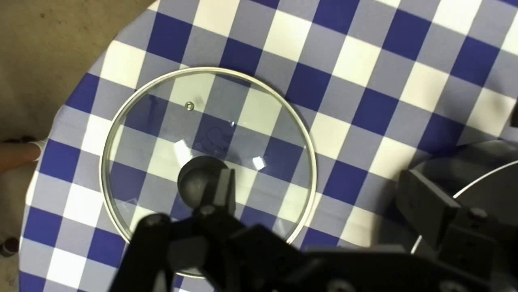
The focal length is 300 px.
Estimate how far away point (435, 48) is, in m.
0.318
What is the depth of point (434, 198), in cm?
12.9
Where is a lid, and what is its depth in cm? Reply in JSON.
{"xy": [205, 110], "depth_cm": 33.2}
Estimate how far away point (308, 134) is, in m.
0.328
